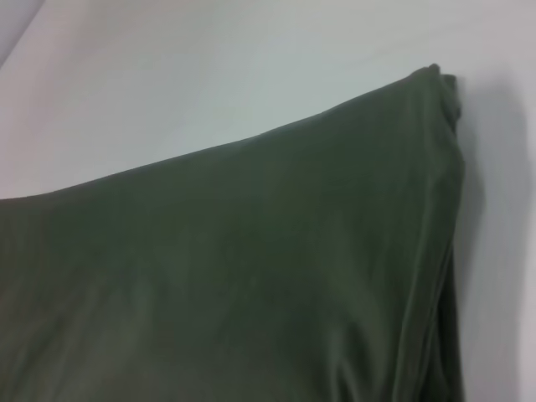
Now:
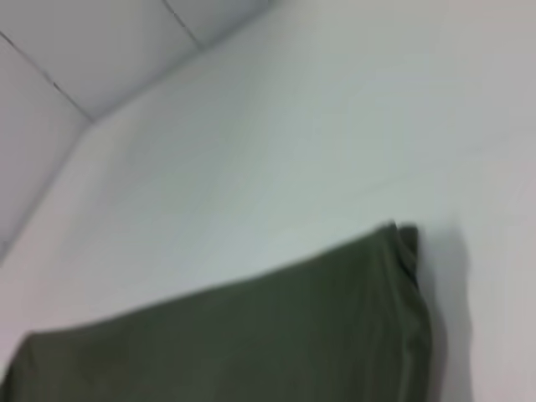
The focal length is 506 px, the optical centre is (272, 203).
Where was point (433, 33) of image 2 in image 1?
out of view
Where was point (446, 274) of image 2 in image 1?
[490, 135]
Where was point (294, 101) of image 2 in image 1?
out of view
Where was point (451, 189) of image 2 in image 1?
[500, 37]
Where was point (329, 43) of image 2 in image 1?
out of view
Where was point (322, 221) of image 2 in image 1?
[334, 78]
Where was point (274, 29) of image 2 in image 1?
out of view
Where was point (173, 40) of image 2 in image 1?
out of view
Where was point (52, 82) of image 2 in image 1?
out of view
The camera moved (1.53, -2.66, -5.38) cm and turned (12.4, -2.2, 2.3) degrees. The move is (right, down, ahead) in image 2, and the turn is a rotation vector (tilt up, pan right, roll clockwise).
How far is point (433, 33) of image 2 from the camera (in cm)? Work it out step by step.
Same point in image 1: out of view, so can't triangulate
Depth by eye: about 52.7 cm
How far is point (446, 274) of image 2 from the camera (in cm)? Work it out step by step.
Same point in image 1: (490, 135)
Lens distortion: small
With the camera's turn undone = (490, 135) rotated by (-12.4, 2.2, -2.3) degrees = (511, 236)
Shift in x = 511 - 446 = 65 px
Pixels from centre = 511 - 272 = 239 px
Depth = (focal length * move right - pixels from centre * move ahead) / shift = (506 * 1.53 - 239 * (-5.38)) / 65 = (774.18 - (-1285.82)) / 65 = 2060 / 65 = 31.7 cm
